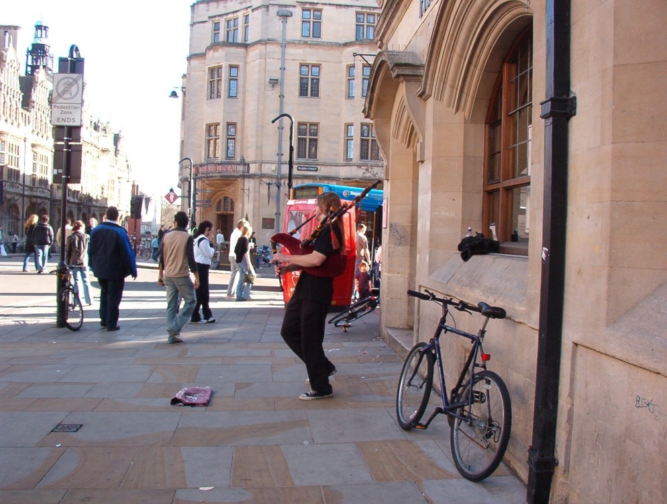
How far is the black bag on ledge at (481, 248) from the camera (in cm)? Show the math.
Edge pixels: (460, 253), (499, 242)
Physical span ≈ 37.5 cm
Apparent span = sqrt((499 - 460)^2 + (253 - 242)^2) = 41 px
Focal length ≈ 640 px
Distance = focal length * physical span / apparent span = 640 * 37.5 / 41 = 585.4 cm
